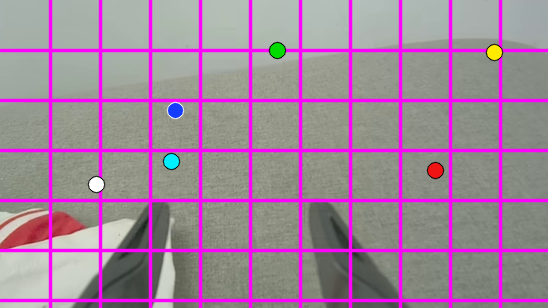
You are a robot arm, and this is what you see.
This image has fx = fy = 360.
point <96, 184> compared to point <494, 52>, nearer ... point <96, 184>
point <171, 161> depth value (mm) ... 262
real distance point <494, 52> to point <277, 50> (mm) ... 285
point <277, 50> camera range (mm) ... 562
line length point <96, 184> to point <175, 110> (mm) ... 105
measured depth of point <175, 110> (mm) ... 323
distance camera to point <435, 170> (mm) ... 245
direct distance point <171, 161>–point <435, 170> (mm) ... 184
